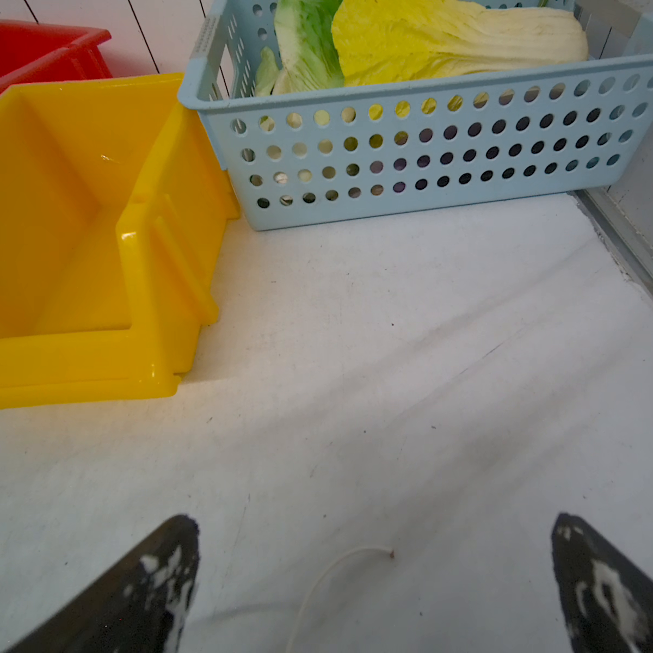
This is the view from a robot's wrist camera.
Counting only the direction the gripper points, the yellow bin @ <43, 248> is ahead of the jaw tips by 15.7 cm.
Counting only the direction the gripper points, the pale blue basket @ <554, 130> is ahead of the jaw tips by 18.9 cm.
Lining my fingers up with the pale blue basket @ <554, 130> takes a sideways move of 10.8 cm right.
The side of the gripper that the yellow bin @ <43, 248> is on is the left.
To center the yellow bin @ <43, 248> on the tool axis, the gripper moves 20.6 cm left and 2.8 cm up.
